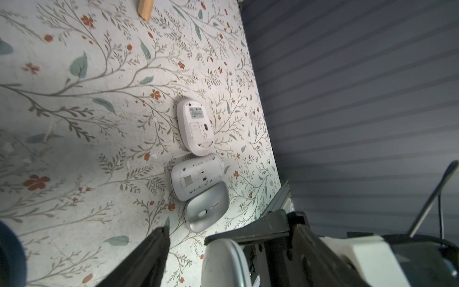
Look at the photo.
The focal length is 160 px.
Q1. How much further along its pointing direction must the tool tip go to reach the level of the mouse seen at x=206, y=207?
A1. It's 135 millimetres.

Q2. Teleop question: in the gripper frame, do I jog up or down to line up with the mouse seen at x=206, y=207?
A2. It's down.

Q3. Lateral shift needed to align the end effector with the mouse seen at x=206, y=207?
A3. Just about 39 millimetres to the left.

